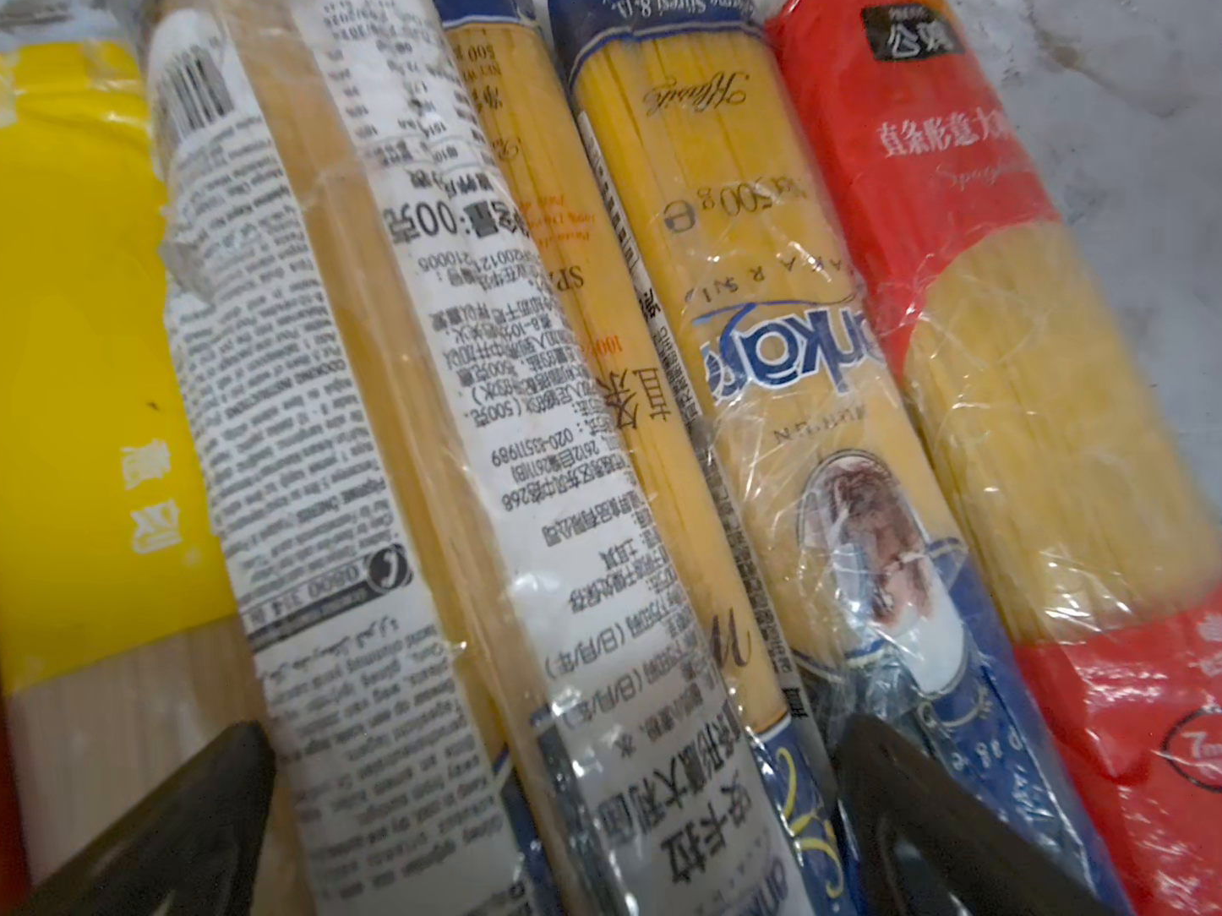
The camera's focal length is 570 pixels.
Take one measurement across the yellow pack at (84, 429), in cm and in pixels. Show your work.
Physical size ≈ 14.2 cm
Endpoints: (25, 48), (119, 652)
Size in pixels = sqrt((119 - 25)^2 + (652 - 48)^2) = 611 px
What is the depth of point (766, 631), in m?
0.145
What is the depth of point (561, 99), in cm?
17.0
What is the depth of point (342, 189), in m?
0.112
